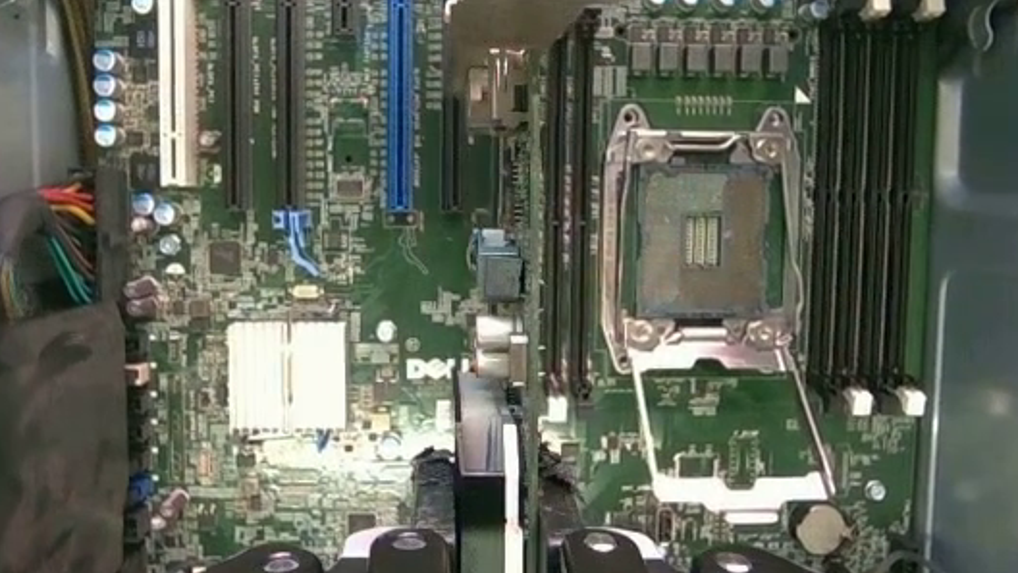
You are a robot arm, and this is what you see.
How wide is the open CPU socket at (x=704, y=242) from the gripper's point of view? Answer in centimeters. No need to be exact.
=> around 7 centimeters
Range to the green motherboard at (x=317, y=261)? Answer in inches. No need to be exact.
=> around 11 inches
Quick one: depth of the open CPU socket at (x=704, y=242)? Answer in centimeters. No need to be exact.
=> around 29 centimeters
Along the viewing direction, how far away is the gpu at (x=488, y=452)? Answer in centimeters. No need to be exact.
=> around 14 centimeters
